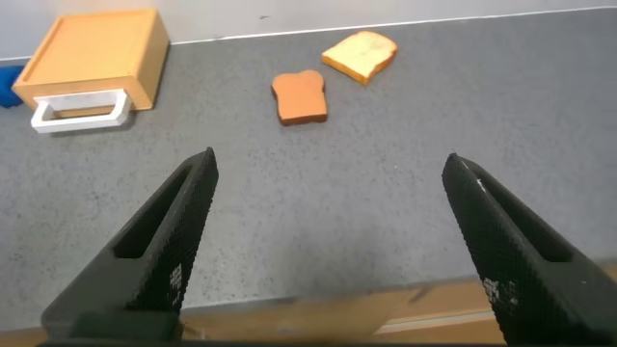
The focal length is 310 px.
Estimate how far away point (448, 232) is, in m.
0.419
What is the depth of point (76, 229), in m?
0.441
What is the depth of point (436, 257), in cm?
40.1
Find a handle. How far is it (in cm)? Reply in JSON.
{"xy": [106, 97], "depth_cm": 52.7}
